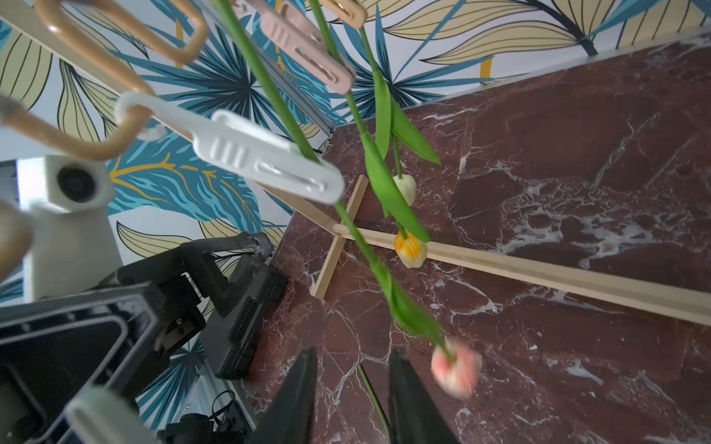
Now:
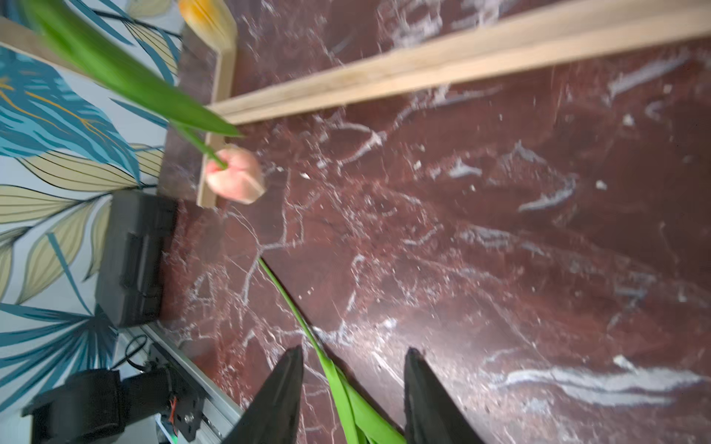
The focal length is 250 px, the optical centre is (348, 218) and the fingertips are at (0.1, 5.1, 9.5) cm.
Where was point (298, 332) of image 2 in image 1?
out of view
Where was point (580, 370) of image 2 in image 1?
out of view
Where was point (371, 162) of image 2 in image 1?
[485, 325]
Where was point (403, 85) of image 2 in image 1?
[525, 279]
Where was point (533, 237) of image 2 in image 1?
out of view
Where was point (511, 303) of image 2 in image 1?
out of view
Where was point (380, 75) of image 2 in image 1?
[508, 268]
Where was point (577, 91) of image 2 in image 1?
[704, 349]
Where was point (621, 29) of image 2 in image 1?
out of view
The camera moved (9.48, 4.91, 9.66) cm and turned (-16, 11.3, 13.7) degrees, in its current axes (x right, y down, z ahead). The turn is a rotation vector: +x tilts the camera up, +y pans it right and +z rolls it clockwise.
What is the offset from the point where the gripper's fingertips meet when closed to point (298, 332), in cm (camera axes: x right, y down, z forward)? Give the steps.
In image 1: out of view, so can't triangulate
Estimated depth ≈ 29.3 cm
Right of the camera ≈ -6.0 cm
Down from the camera ≈ 12.4 cm
Offset = (right, down, depth) - fingertips = (-6.0, 12.4, 29.3) - (0.1, 5.1, 9.5) = (-6.1, 7.3, 19.8) cm
Between the fingers? no
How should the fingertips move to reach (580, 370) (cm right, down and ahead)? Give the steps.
In image 1: out of view, so can't triangulate
Estimated depth ≈ 15.9 cm
Right of the camera ≈ 14.8 cm
Down from the camera ≈ 9.0 cm
Offset = (right, down, depth) - fingertips = (14.8, 9.0, 15.9) - (0.1, 5.1, 9.5) = (14.7, 3.9, 6.4) cm
Between the fingers? no
